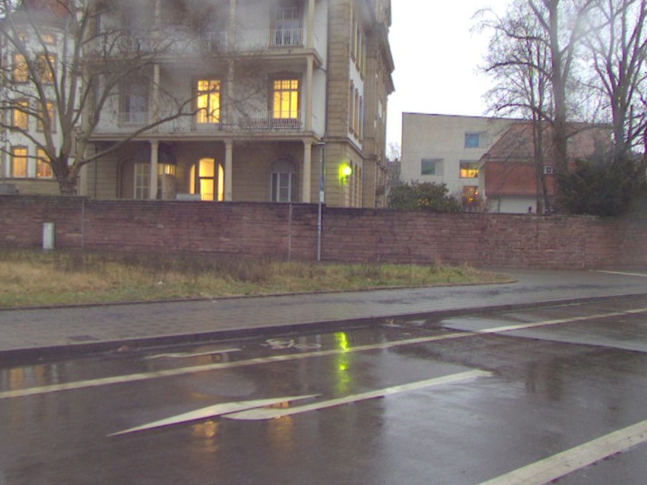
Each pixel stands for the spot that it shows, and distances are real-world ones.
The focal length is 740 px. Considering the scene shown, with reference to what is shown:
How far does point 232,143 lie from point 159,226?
11.1 m

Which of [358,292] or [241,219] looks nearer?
[358,292]

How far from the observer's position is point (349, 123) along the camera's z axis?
44.4 m

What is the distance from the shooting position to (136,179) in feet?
137

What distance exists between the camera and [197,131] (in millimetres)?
40529

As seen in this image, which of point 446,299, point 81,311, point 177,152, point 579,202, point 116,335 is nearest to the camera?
point 116,335

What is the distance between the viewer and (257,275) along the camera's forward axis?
17.8 meters

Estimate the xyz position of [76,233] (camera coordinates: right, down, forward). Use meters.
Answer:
(-10.88, -0.41, 31.37)

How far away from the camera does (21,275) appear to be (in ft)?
47.6

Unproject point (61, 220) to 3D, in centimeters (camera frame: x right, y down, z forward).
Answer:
(-1153, -92, 3142)

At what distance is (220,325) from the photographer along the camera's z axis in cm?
1100

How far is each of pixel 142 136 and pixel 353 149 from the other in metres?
12.9

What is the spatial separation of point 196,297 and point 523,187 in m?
59.1

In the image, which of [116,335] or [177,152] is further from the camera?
[177,152]

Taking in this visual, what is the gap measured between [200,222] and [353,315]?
18436 mm

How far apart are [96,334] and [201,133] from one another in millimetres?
31993

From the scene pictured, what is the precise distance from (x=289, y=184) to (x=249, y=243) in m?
13.6

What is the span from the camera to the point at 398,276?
20239mm

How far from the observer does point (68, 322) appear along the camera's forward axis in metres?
10.3

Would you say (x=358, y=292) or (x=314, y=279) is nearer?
(x=358, y=292)

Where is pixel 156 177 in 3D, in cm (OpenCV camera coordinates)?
(-956, -359, 4119)

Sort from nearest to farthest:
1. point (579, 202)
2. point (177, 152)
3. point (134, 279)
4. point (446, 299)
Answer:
point (134, 279), point (446, 299), point (579, 202), point (177, 152)

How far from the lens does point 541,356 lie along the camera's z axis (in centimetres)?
999
